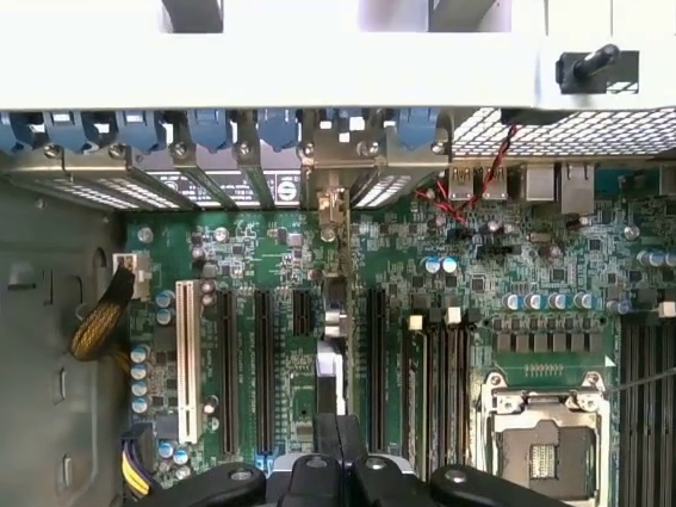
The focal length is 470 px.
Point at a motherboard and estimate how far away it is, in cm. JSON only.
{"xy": [472, 341], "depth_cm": 26.2}
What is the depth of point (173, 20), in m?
0.261
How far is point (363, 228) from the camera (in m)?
0.257
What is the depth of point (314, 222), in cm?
25.7
